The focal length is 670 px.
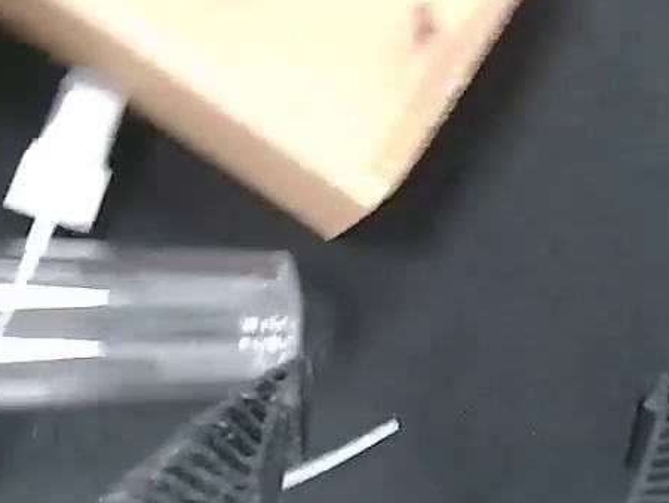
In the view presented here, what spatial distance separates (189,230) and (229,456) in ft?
0.396

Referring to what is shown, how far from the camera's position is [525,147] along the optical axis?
0.780 ft

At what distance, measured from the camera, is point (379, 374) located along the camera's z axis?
0.221 meters

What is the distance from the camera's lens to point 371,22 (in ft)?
0.750

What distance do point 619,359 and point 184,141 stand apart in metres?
0.168

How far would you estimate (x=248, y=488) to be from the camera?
9.7cm

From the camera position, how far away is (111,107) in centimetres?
20.4

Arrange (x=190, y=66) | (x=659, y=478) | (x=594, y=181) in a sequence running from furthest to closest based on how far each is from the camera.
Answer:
1. (x=594, y=181)
2. (x=190, y=66)
3. (x=659, y=478)

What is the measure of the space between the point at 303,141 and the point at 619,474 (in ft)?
0.537

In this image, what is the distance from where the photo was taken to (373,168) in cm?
21.7

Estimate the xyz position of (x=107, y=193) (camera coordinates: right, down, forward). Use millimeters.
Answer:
(-69, -17, 210)

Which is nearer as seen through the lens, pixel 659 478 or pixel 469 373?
pixel 659 478

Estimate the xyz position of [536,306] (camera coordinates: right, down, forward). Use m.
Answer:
(0.071, 0.019, 0.233)

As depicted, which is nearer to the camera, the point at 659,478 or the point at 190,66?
the point at 659,478

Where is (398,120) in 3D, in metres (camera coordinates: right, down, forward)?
(0.021, -0.044, 0.226)

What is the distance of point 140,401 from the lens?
206 millimetres

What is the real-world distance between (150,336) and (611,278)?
0.526 feet

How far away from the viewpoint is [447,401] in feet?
0.732

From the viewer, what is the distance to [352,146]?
224 mm

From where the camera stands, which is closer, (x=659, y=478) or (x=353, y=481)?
(x=659, y=478)

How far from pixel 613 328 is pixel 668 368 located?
2.6 centimetres

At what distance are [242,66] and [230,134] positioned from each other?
0.042 metres

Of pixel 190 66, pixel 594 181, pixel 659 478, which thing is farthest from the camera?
pixel 594 181
